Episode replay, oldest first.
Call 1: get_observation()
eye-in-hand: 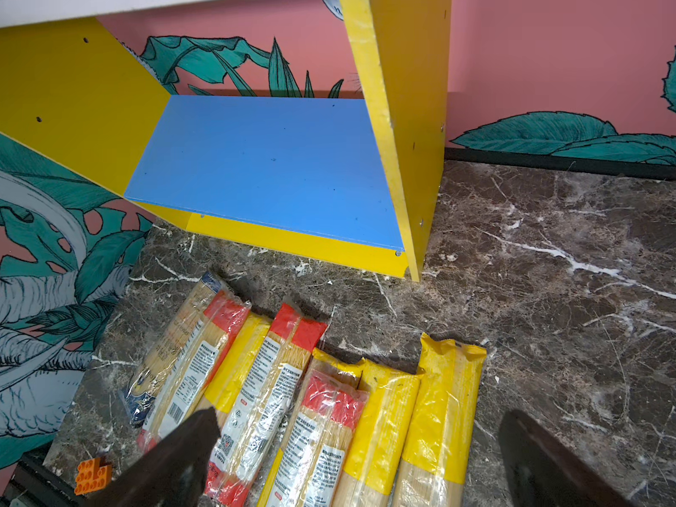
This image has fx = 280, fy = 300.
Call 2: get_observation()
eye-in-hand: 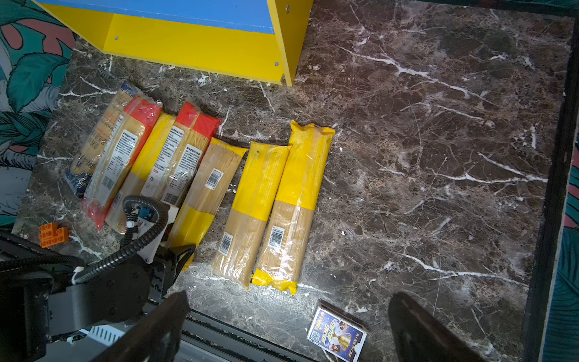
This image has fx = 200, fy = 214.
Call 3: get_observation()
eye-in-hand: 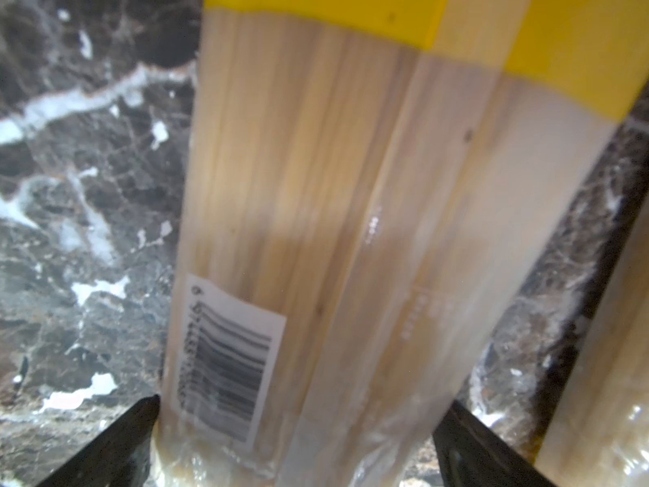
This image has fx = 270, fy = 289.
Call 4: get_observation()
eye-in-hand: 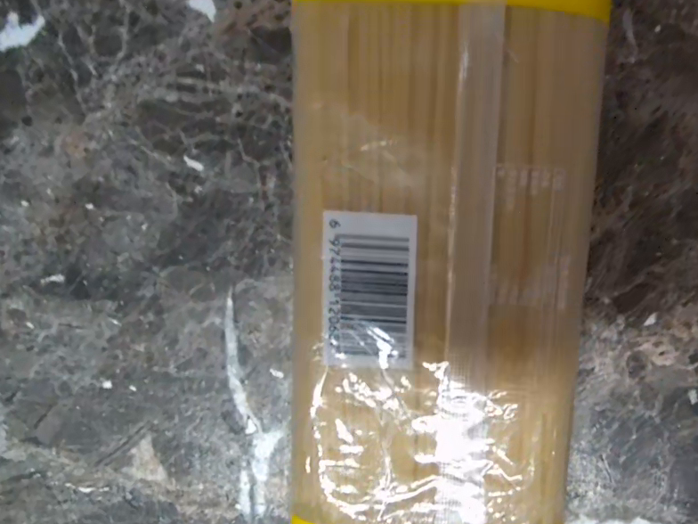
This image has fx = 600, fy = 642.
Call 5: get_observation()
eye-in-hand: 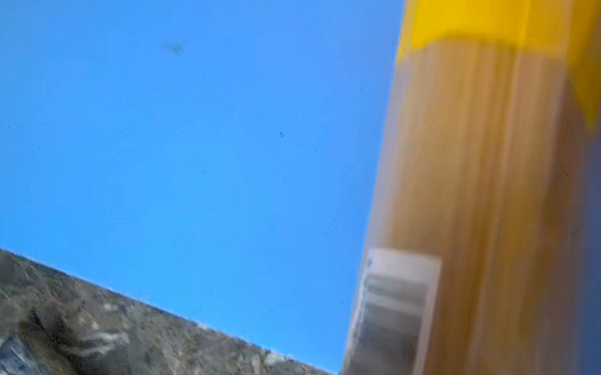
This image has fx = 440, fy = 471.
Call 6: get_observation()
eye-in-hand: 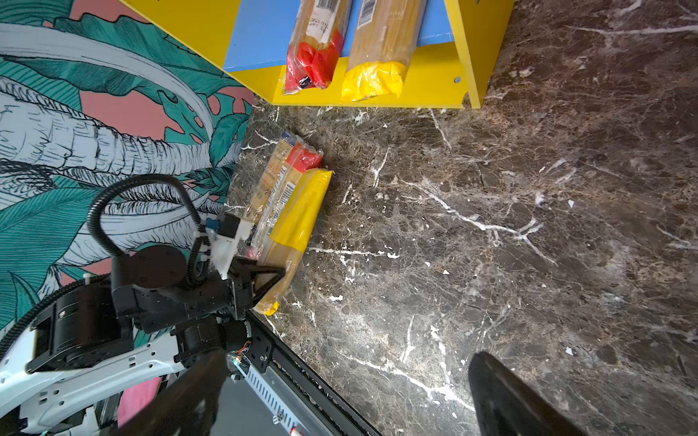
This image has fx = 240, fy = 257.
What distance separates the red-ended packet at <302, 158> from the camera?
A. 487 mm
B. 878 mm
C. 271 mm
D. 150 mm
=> A
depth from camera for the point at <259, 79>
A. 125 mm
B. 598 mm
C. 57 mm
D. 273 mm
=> B
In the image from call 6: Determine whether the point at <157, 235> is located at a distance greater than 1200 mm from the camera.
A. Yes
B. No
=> B
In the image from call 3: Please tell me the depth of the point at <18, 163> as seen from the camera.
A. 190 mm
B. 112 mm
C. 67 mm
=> C
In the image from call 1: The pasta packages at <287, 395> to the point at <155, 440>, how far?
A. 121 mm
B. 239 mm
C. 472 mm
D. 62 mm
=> B
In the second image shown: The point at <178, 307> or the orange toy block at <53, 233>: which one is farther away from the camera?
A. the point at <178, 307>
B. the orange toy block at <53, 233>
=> B
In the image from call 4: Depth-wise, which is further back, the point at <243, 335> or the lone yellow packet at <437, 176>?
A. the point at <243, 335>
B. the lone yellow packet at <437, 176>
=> A
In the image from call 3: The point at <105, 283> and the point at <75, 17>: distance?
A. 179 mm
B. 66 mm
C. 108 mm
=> B
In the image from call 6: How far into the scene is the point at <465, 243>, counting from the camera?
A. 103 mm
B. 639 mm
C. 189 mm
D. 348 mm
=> D
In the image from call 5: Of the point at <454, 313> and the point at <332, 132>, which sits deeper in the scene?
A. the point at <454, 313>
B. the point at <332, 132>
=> B
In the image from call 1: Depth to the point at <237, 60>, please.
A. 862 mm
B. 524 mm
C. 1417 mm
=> B
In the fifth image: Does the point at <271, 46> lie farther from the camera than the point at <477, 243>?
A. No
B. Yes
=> B
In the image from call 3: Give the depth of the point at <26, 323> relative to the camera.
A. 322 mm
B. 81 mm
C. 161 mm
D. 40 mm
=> B
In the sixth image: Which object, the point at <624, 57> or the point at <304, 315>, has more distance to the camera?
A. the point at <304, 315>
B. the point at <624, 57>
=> A
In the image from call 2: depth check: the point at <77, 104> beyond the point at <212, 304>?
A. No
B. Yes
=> B
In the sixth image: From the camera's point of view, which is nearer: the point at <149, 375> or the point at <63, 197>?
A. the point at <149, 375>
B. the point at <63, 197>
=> A
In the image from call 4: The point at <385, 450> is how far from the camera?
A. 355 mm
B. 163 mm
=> B
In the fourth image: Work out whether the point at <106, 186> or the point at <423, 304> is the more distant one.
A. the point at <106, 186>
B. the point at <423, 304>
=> A
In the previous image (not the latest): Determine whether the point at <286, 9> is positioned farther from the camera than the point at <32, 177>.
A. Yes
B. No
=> B
